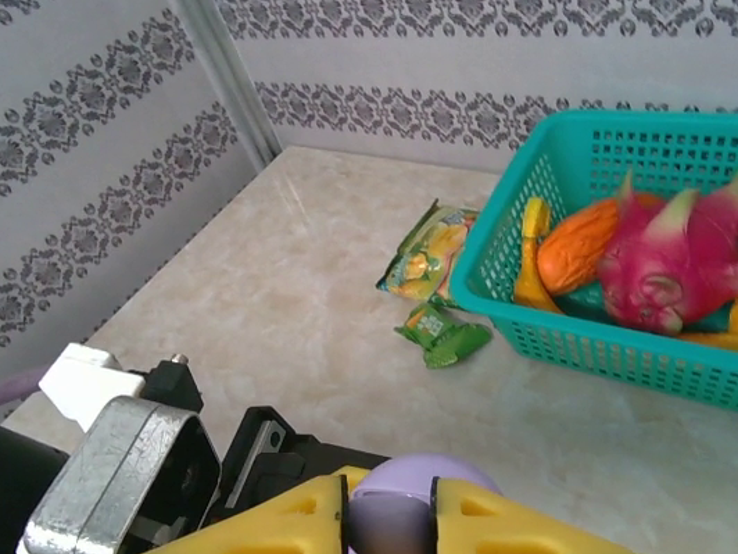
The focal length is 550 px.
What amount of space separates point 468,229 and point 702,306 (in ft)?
0.793

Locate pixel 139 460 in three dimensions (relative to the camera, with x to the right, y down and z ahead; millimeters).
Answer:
(-55, 44, 129)

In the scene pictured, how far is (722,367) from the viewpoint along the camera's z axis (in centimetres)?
31.1

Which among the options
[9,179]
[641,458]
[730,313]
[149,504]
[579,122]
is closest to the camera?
[149,504]

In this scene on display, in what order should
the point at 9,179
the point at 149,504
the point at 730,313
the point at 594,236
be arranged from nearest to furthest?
the point at 149,504
the point at 730,313
the point at 594,236
the point at 9,179

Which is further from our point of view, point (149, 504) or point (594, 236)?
point (594, 236)

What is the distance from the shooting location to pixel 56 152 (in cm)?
66.2

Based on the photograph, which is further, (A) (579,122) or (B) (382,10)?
(B) (382,10)

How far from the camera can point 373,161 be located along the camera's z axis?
0.773 metres

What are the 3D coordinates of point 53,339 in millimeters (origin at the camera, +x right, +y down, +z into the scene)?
(-402, 80, 702)

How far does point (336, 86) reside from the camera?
729 mm

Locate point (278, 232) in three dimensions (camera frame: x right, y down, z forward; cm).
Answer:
(-11.8, -5.7, 71.9)

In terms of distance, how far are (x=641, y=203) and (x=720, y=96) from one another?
0.366ft

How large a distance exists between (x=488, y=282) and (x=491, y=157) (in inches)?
10.35

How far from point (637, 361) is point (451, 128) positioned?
385 mm

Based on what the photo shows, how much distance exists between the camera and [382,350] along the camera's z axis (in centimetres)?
53.1

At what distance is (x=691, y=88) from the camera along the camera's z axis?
478 millimetres

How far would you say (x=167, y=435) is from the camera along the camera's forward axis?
13.4 cm

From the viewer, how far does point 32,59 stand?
0.623 m

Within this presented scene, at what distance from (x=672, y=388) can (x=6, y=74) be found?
2.354 feet

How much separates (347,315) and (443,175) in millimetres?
241

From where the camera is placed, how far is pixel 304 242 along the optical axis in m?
0.688

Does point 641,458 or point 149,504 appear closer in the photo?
point 149,504
